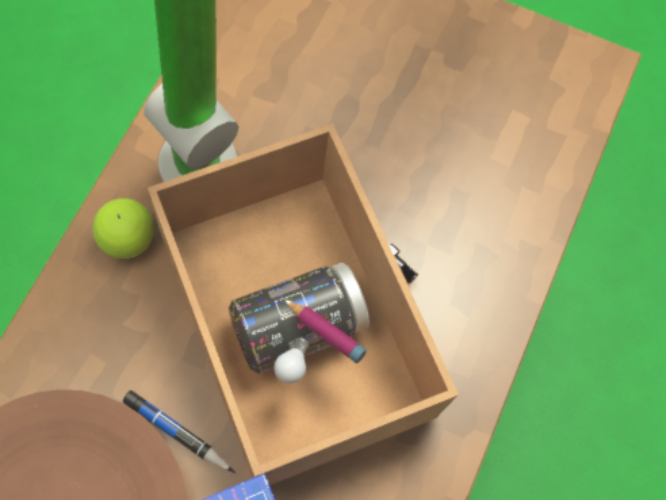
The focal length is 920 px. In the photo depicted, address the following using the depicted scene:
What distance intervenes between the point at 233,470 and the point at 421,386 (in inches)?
8.21

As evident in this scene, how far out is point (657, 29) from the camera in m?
1.890

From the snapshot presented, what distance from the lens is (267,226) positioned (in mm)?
1029

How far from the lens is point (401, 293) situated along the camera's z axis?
0.897 metres

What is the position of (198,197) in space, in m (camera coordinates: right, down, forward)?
(-0.141, -0.055, 0.960)

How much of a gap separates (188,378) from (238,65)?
384mm

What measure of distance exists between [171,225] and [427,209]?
28.8 centimetres

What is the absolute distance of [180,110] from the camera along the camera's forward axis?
86.9cm

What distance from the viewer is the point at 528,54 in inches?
44.59

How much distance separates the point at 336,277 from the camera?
3.068 feet

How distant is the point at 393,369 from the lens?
3.222 ft

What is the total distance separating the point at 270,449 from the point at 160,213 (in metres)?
0.265

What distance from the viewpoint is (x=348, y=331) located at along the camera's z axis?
0.935m

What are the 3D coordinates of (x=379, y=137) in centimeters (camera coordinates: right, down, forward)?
(5.4, -13.1, 108.0)

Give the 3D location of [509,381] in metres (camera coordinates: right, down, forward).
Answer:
(0.185, 0.138, 0.989)

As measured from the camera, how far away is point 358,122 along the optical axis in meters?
1.085
